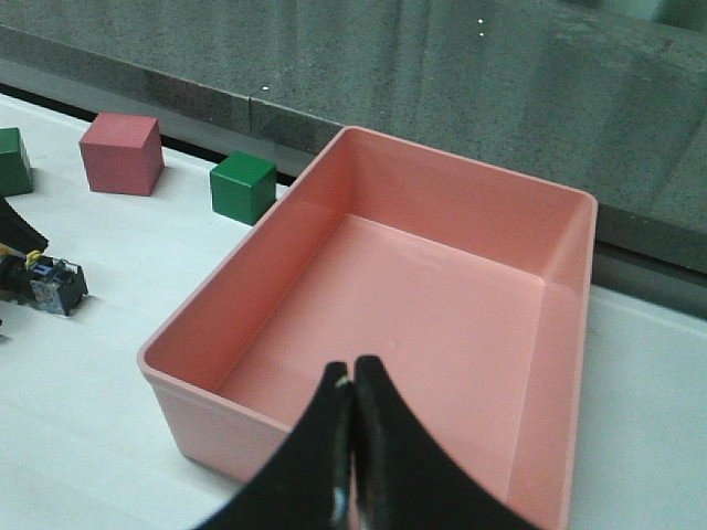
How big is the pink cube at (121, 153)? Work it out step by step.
Real span: about 7.9 cm
Endpoints: (81, 150), (161, 157)
Span in pixels = sqrt((161 - 81)^2 + (157 - 150)^2) = 80 px
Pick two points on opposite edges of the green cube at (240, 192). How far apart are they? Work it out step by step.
Real span: about 6.7 cm
Endpoints: (231, 218), (253, 156)
Span in pixels = sqrt((253 - 231)^2 + (218 - 156)^2) = 66 px
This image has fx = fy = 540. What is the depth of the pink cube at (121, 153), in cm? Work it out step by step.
Depth = focal length * real span / span in pixels = 540 * 7.9 / 80 = 53.3 cm
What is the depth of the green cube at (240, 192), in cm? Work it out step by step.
Depth = focal length * real span / span in pixels = 540 * 6.7 / 66 = 54.8 cm
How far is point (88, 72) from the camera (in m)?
0.61
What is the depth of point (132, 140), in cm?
54.0
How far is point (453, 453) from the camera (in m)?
0.38
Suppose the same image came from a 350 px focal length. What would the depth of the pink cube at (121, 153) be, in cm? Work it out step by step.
Depth = focal length * real span / span in pixels = 350 * 7.9 / 80 = 34.6 cm
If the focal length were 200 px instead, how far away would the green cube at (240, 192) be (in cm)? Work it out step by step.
Depth = focal length * real span / span in pixels = 200 * 6.7 / 66 = 20.3 cm
